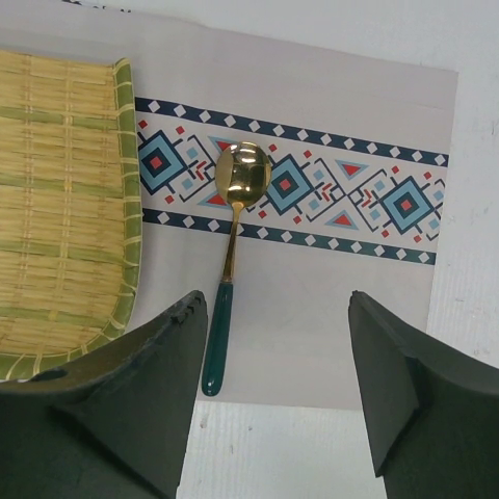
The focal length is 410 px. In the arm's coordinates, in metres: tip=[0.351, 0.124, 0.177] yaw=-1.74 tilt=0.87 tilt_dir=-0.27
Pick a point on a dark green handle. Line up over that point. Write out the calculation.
Dark green handle: pixel (216, 345)
Where the gripper would land: (254, 272)
Gap right in the picture ≈ -0.028 m
Gap up in the picture ≈ -0.054 m
Picture right, in the arm's axes = (cos(yaw), sin(yaw)) = (cos(-1.74), sin(-1.74)) = (-0.168, -0.986)
Picture up, in the arm's axes = (-sin(yaw), cos(yaw)) = (0.986, -0.168)
Move = gap right * picture right + gap up * picture up = -0.028 * (-0.168, -0.986) + (-0.054) * (0.986, -0.168) = (-0.049, 0.037) m
New position = tip + move = (0.351, 0.124) + (-0.049, 0.037) = (0.302, 0.161) m
Length of the move = sqrt((-0.049)^2 + 0.037^2) = 0.061 m
Lined up before the move (within 0.02 m)? 0.061 >= 0.02, so no
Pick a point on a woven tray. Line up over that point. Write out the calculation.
Woven tray: pixel (46, 210)
Where the gripper would land: (254, 272)
Gap right in the picture ≈ -0.145 m
Gap up in the picture ≈ 0.044 m
Picture right, in the arm's axes = (cos(yaw), sin(yaw)) = (cos(-1.74), sin(-1.74)) = (-0.168, -0.986)
Picture up, in the arm's axes = (-sin(yaw), cos(yaw)) = (0.986, -0.168)
Move = gap right * picture right + gap up * picture up = -0.145 * (-0.168, -0.986) + 0.044 * (0.986, -0.168) = (0.068, 0.136) m
New position = tip + move = (0.351, 0.124) + (0.068, 0.136) = (0.419, 0.260) m
Length of the move = sqrt(0.068^2 + 0.136^2) = 0.152 m
Lined up before the move (within 0.02 m)? 0.152 >= 0.02, so no
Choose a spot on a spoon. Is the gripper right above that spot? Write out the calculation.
Spoon: pixel (244, 165)
Where the gripper would land: (254, 272)
Gap right in the picture ≈ -0.009 m
Gap up in the picture ≈ 0.076 m
Picture right, in the arm's axes = (cos(yaw), sin(yaw)) = (cos(-1.74), sin(-1.74)) = (-0.168, -0.986)
Picture up, in the arm's axes = (-sin(yaw), cos(yaw)) = (0.986, -0.168)
Move = gap right * picture right + gap up * picture up = -0.009 * (-0.168, -0.986) + 0.076 * (0.986, -0.168) = (0.076, -0.004) m
New position = tip + move = (0.351, 0.124) + (0.076, -0.004) = (0.427, 0.120) m
Length of the move = sqrt(0.076^2 + (-0.004)^2) = 0.076 m
Lined up (within 0.02 m)? 0.076 >= 0.02, so no
